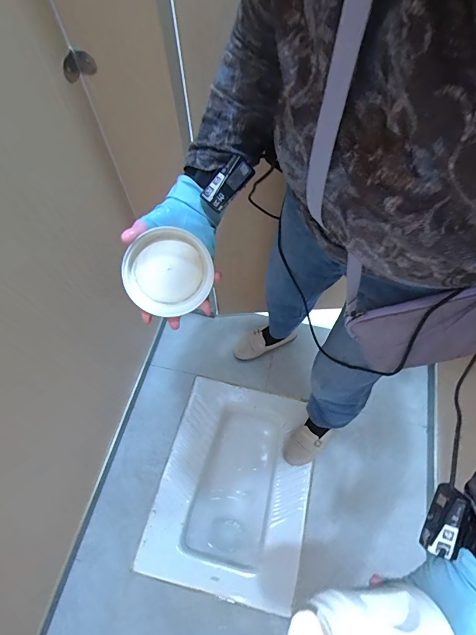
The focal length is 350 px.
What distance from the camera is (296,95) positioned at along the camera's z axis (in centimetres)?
27.1

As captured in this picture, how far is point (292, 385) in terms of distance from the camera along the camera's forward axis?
4.017 feet

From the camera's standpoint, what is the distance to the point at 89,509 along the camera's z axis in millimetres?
1084

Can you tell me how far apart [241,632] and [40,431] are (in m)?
0.751

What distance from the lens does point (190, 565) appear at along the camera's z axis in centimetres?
101.2

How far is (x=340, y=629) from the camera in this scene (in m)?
0.335

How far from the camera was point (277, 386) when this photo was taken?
4.030 ft

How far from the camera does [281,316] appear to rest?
97.0 centimetres

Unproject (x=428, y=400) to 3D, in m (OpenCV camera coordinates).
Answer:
(0.623, 0.273, 1.161)

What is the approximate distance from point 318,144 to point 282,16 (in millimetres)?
95

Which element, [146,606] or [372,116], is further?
[146,606]

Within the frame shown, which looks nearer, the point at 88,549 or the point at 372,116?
the point at 372,116

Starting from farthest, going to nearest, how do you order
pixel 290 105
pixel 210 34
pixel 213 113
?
pixel 210 34 → pixel 213 113 → pixel 290 105

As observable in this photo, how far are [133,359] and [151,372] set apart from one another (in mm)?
106

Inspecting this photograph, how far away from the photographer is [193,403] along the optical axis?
1.224 m

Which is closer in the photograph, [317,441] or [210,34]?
[210,34]

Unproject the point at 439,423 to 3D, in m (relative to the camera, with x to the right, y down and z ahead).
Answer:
(0.619, 0.326, 1.089)

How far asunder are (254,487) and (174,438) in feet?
0.992

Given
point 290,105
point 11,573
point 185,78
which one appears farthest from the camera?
point 11,573

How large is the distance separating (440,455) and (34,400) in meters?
1.151

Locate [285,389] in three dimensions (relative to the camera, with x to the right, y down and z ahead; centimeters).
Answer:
(16.5, 24.8, 122.6)

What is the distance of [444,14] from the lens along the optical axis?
6.57 inches

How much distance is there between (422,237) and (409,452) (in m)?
1.077
